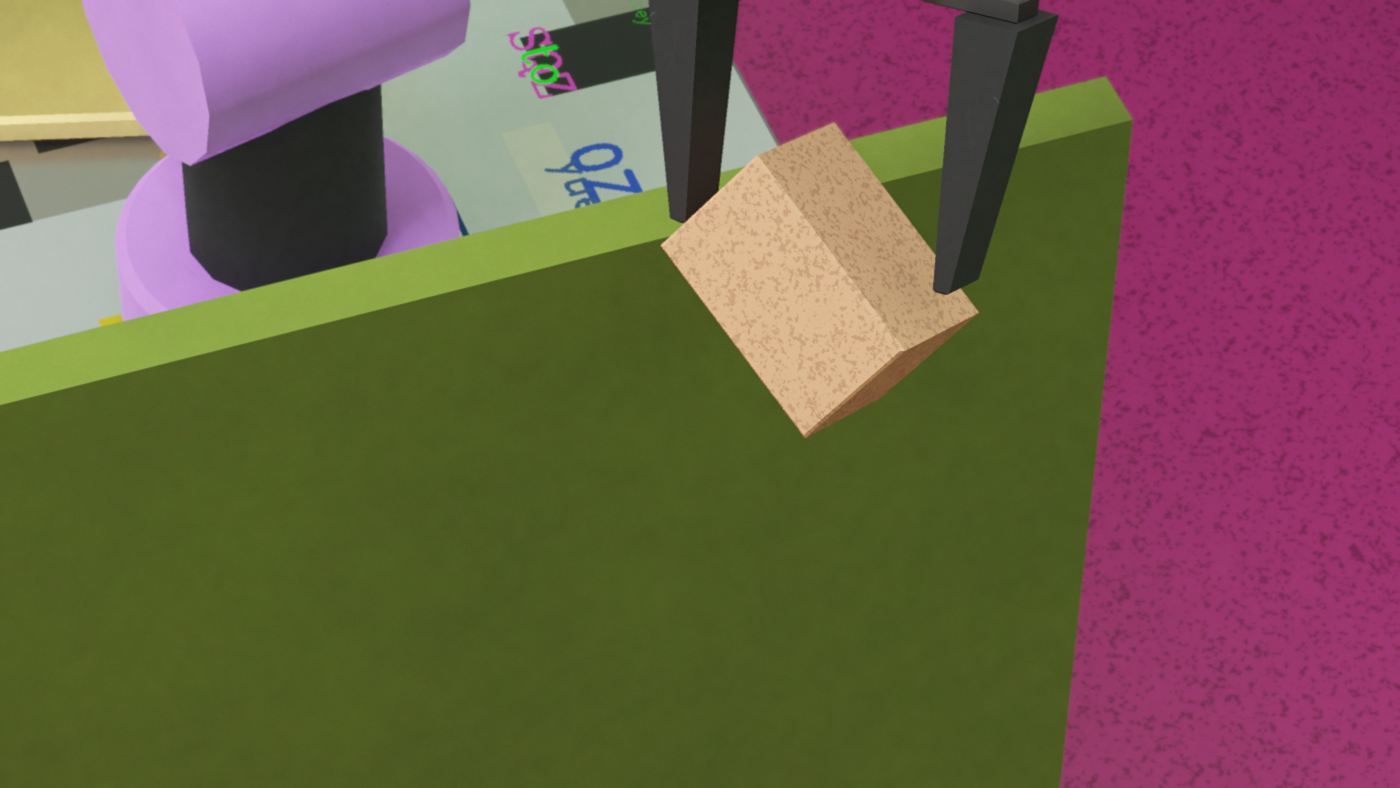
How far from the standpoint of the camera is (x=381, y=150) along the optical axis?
1.663m

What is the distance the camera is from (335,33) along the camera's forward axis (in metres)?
1.582

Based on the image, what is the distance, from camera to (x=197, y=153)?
159.3 cm

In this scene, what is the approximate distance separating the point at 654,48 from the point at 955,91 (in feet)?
0.307

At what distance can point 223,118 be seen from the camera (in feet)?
5.166

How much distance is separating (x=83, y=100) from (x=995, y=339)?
0.421 m

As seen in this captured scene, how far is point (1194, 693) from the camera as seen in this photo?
2608 millimetres

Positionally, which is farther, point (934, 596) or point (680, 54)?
point (934, 596)

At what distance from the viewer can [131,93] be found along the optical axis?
1625 millimetres

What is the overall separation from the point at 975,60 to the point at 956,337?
0.228 metres

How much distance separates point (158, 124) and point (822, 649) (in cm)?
27.9

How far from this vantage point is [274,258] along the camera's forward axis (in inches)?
65.32

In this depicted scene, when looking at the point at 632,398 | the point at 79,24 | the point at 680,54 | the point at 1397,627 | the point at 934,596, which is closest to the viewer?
the point at 680,54

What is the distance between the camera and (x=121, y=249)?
1.691 meters

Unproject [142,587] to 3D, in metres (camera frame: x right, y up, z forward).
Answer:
(-0.164, -0.057, 1.446)

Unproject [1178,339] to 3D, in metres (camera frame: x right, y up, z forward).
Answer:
(0.272, 0.031, 2.788)

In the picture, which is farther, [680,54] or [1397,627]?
[1397,627]

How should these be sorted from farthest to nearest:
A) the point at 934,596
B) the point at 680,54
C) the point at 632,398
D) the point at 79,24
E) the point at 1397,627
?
1. the point at 1397,627
2. the point at 79,24
3. the point at 934,596
4. the point at 632,398
5. the point at 680,54

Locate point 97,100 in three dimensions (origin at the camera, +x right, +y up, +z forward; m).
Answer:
(-0.218, 0.106, 1.772)

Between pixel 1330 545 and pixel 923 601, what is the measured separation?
112.9 cm

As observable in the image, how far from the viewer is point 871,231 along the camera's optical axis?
1329mm

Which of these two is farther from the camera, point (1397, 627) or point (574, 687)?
point (1397, 627)

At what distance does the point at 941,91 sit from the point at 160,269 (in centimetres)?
129.5
